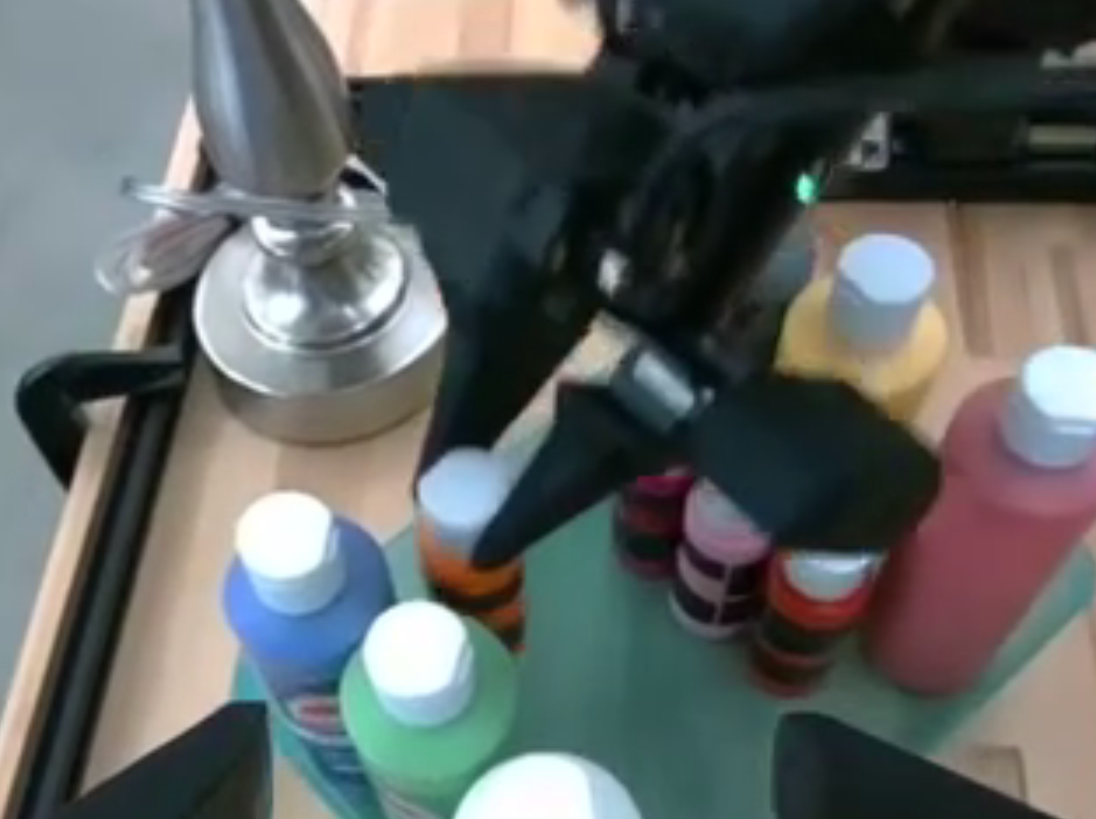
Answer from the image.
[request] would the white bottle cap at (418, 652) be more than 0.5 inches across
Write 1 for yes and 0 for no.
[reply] 1
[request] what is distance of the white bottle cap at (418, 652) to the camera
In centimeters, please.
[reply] 28.7 centimeters
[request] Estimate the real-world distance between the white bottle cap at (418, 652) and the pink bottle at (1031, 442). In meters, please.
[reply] 0.180 meters
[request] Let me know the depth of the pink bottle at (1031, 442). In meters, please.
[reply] 0.313 meters
